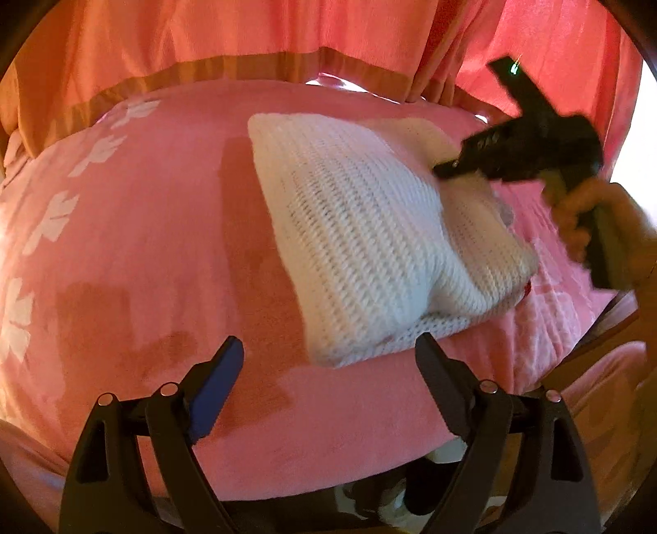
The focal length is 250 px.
real distance the spot at pixel <493, 361> to the spot at pixel <234, 156> = 35 cm
3D dist the spot at pixel <461, 350> to the spot at pixel <129, 321> = 26 cm
estimated depth of the spot at pixel <461, 350> = 19 cm
depth reading for the spot at pixel <117, 198> = 20 cm
